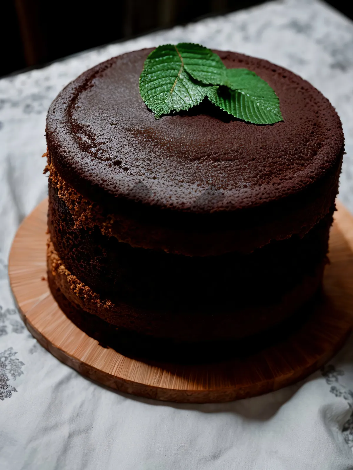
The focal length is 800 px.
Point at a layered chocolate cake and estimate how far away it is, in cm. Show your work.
Position in the image: (187, 209)
Endpoints: (48, 211), (333, 206)
Size in pixels = sqrt((333 - 48)^2 + (211 - 206)^2) = 285 px
True size: about 17.5 cm
Distance = focal length * true size / size in pixels = 800 * 17.5 / 285 = 49.1 cm
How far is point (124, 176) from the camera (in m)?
0.46
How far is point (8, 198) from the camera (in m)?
0.65
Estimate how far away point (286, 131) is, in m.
0.50
